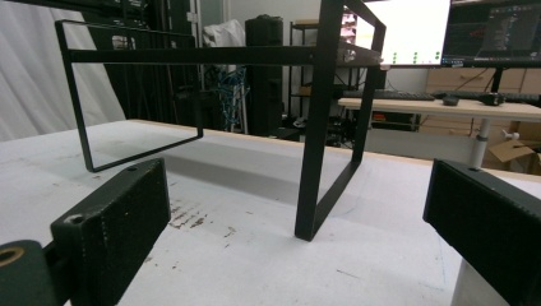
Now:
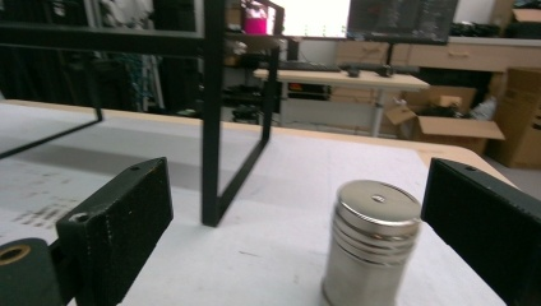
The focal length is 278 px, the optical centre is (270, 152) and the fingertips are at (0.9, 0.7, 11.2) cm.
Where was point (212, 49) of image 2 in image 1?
[324, 56]
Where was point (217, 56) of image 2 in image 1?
[330, 63]
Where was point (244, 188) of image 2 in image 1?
[337, 206]
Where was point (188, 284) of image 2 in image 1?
[284, 295]
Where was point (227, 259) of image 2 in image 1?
[324, 275]
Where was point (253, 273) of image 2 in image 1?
[353, 295]
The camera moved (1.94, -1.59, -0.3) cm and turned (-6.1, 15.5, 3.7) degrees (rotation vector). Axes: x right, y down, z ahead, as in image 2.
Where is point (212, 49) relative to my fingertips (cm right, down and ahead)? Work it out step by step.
Same point in image 1: (324, 56)
Lens distortion: small
Without the rotation = (324, 56) rotated by (6.1, -15.5, -3.7) degrees = (241, 22)
Disparity in x = 241 - 212 = 29 px
Pixels from centre = 241 - 270 = -29 px
Depth = (focal length × move right - pixels from centre × move ahead) / disparity = (278 × 1.94 - (-29) × (-0.3)) / 29 = (539.32 - 8.7) / 29 = 530.62 / 29 = 18.3 cm
Right of the camera = (x - centre x) × depth / focal length = (212 - 270) × 18.3 / 278 = -3.8 cm
Down from the camera = (y - centre y) × depth / focal length = (49 - 152) × 18.3 / 278 = -6.8 cm
Offset = (right, down, depth) - fingertips = (-3.8, -6.8, 18.3) - (0.9, 0.7, 11.2) = (-4.7, -7.5, 7.1) cm
Between the fingers? no
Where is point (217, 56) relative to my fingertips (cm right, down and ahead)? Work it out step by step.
Same point in image 1: (330, 63)
Lens distortion: small
Without the rotation = (330, 63) rotated by (6.1, -15.5, -3.7) degrees = (248, 30)
Disparity in x = 248 - 217 = 31 px
Pixels from centre = 248 - 270 = -22 px
Depth = (focal length × move right - pixels from centre × move ahead) / disparity = (278 × 1.94 - (-22) × (-0.3)) / 31 = (539.32 - 6.6) / 31 = 532.72 / 31 = 17.2 cm
Right of the camera = (x - centre x) × depth / focal length = (217 - 270) × 17.2 / 278 = -3.3 cm
Down from the camera = (y - centre y) × depth / focal length = (56 - 152) × 17.2 / 278 = -5.9 cm
Offset = (right, down, depth) - fingertips = (-3.3, -5.9, 17.2) - (0.9, 0.7, 11.2) = (-4.2, -6.6, 6.0) cm
Between the fingers? no
